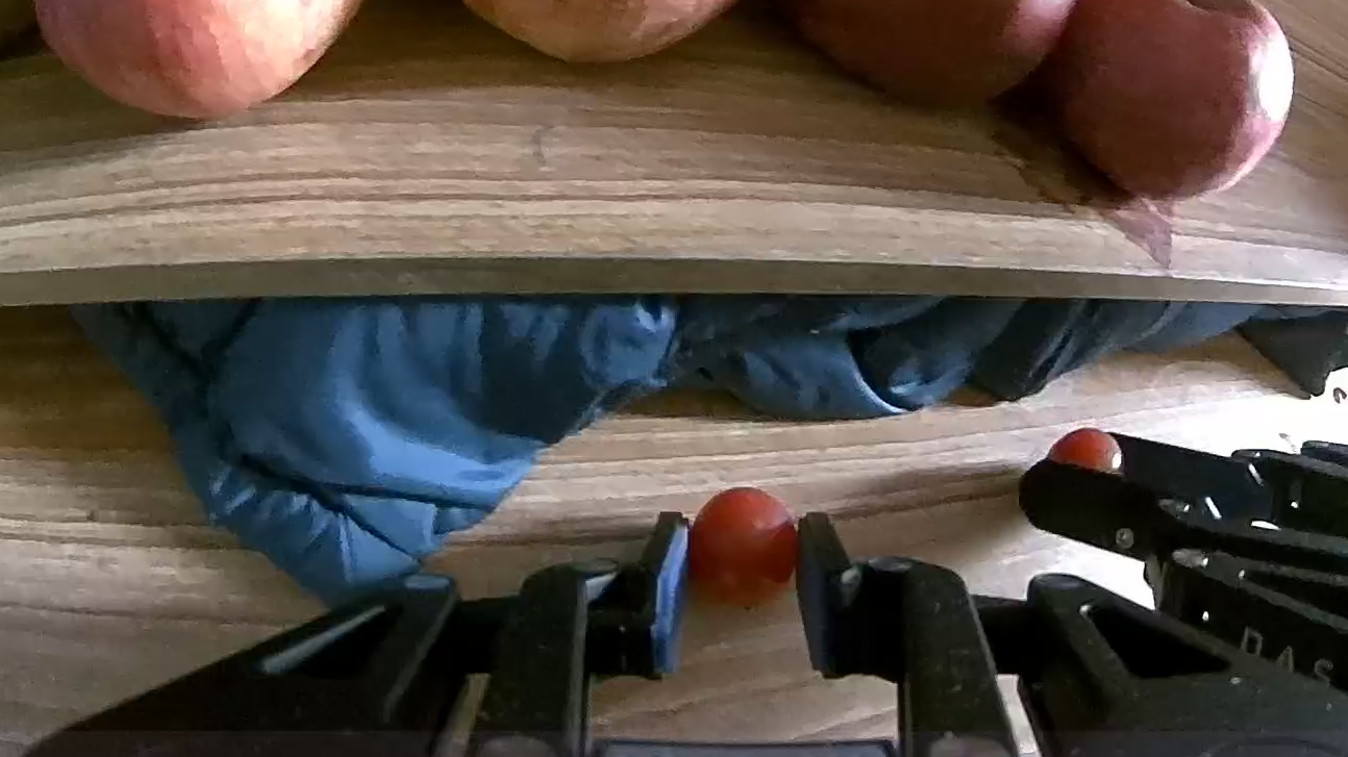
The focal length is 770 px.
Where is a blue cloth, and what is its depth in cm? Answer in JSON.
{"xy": [372, 415], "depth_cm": 13.3}
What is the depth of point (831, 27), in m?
0.149
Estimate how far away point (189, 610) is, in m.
0.127
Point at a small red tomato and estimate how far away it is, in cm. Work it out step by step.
Location: (742, 546)
Edges: (743, 487), (743, 607)
Size in the image = 607 − 487 = 120 px
Real size ≈ 2.4 cm
Distance = focal length × real size ÷ size in the image = 770 × 2.4 ÷ 120 = 15.4 cm
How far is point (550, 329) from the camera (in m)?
0.140
